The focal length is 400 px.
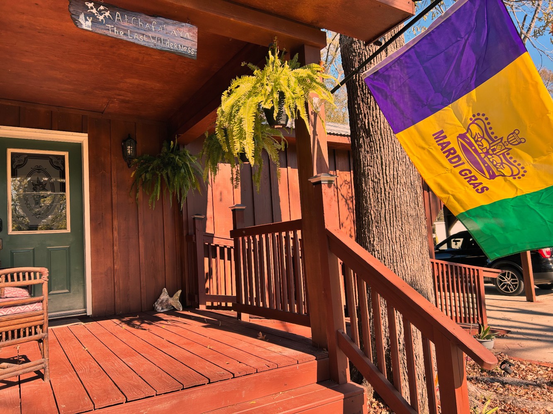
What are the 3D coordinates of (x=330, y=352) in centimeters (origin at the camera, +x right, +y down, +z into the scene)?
(36, 98, 269)

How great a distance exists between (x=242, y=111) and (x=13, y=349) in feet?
8.52

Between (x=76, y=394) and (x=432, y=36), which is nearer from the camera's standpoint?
(x=76, y=394)

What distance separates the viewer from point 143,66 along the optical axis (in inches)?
143

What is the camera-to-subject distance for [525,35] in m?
5.38

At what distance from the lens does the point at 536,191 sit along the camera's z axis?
7.49 ft

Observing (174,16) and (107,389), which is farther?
(174,16)

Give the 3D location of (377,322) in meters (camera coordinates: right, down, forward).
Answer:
(0.60, 0.69, 2.40)

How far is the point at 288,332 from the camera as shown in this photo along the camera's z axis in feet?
11.2

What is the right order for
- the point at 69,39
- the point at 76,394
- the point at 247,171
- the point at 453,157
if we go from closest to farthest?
the point at 76,394, the point at 453,157, the point at 69,39, the point at 247,171

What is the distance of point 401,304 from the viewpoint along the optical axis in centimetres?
221

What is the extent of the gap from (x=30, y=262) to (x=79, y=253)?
0.49m

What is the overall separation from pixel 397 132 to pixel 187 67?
206 cm

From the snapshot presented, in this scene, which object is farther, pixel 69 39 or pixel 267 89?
pixel 69 39

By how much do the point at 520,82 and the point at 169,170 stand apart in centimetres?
352

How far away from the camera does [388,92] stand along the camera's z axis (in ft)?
9.25

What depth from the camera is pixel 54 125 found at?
4488mm

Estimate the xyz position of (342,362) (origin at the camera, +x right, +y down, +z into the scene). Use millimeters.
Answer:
(439, 1036, 2674)

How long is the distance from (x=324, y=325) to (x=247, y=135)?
55.8 inches

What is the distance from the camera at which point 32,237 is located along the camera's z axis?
4.30 meters

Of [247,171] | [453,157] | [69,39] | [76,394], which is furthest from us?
[247,171]

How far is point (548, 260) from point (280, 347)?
24.8 ft

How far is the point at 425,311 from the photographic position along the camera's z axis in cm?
203
